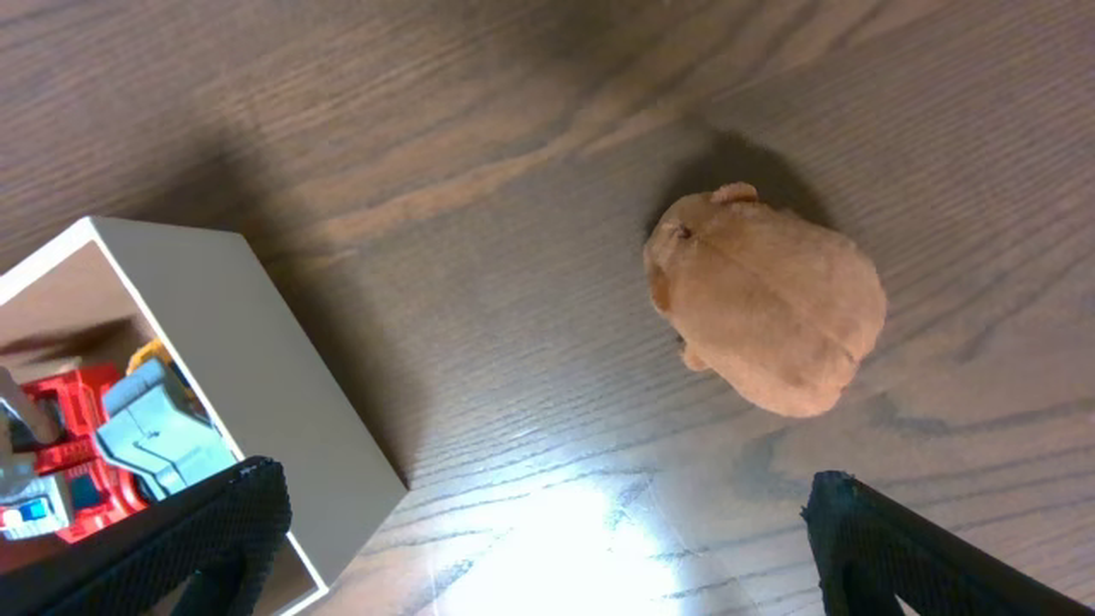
Operator: Quick one: is the brown plush toy under 0.044 m wide?
Robot: no
